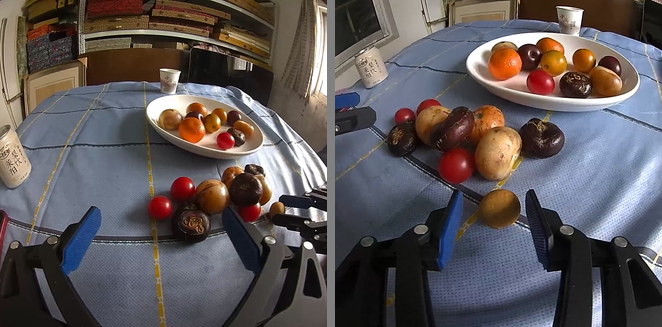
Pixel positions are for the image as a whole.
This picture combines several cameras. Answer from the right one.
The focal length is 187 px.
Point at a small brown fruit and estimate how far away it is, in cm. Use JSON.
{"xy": [500, 208], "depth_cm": 11.7}
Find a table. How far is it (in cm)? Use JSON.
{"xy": [615, 183], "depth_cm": 13.6}
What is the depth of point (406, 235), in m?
0.068
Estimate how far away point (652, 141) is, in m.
0.156
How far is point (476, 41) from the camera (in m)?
0.431
